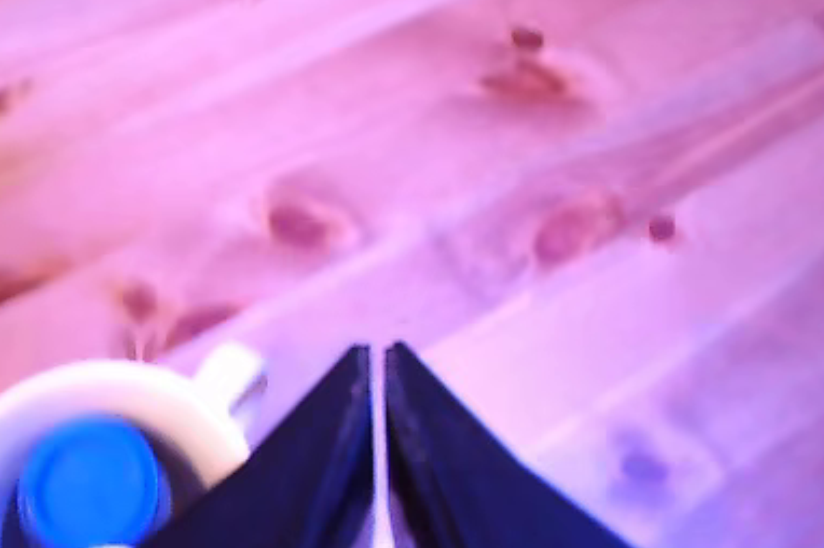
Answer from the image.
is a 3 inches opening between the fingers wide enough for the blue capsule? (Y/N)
Y.
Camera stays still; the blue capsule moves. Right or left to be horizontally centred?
Right.
